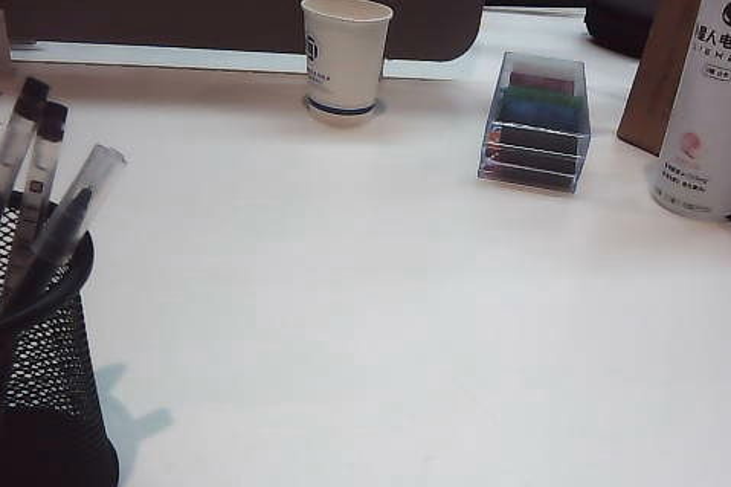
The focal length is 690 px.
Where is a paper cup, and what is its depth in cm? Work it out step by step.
Location: (345, 28)
Edge pixels: (307, 57), (382, 57)
Size in the image = 382 - 307 = 75 px
Actual size ≈ 5.9 cm
Depth = focal length × actual size / size in the image = 690 × 5.9 / 75 = 54.3 cm
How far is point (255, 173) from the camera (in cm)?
49.1
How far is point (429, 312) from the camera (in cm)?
37.2
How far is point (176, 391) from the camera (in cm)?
30.2
